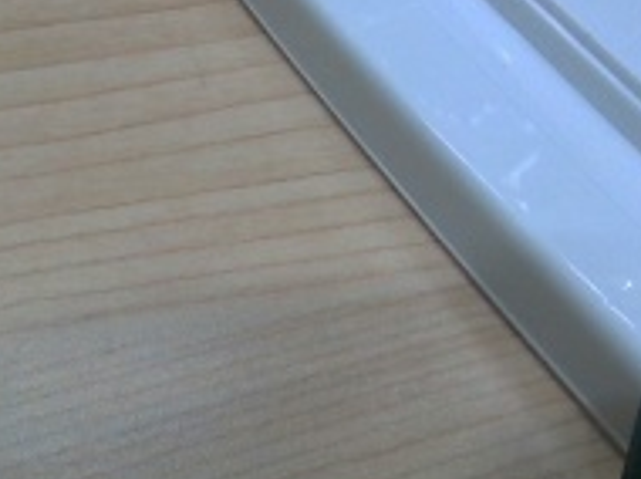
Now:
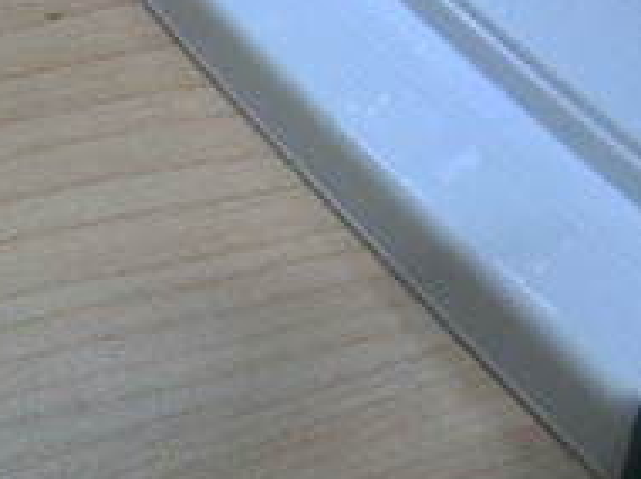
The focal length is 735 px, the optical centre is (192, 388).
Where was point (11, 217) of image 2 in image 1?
[285, 111]
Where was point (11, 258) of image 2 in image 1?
[288, 145]
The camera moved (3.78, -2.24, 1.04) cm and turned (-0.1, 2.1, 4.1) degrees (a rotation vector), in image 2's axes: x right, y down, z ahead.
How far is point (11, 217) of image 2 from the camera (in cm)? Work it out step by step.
Match in image 1: (285, 111)
Lens distortion: small
With the camera's turn undone = (285, 111) rotated by (0.1, -2.1, -4.1) degrees = (238, 106)
Parallax in x = 238 - 11 = 227 px
Pixels from centre = 238 - 192 = 46 px
Depth = (focal length * move right - pixels from centre * move ahead) / parallax = (735 * 3.78 - 46 * 1.04) / 227 = (2778.3 - 47.84) / 227 = 2730.46 / 227 = 12.0 cm
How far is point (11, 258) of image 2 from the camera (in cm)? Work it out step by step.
Match in image 1: (288, 145)
Lens distortion: small
With the camera's turn undone = (288, 145) rotated by (0.1, -2.1, -4.1) degrees = (243, 139)
Parallax in x = 243 - 11 = 232 px
Pixels from centre = 243 - 192 = 51 px
Depth = (focal length * move right - pixels from centre * move ahead) / parallax = (735 * 3.78 - 51 * 1.04) / 232 = (2778.3 - 53.04) / 232 = 2725.26 / 232 = 11.7 cm
